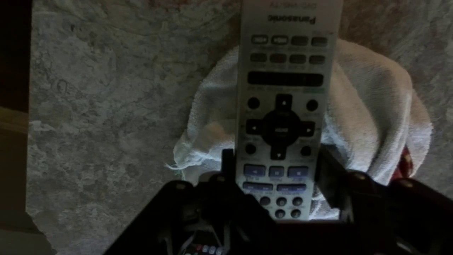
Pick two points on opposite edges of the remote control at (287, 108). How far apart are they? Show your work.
True span ≈ 4.6 cm
Edge pixels: (237, 105), (324, 111)
Apparent span = √((324 − 237)² + (111 − 105)²) = 87 px
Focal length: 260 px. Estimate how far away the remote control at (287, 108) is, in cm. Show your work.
Distance from the camera = focal length × true span ÷ apparent span = 260 × 4.6 ÷ 87 = 13.7 cm
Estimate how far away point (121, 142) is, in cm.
24.7
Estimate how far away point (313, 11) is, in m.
0.12
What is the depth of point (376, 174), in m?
0.21
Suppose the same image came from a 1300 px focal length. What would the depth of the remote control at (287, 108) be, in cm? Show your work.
Distance from the camera = focal length × true span ÷ apparent span = 1300 × 4.6 ÷ 87 = 68.7 cm
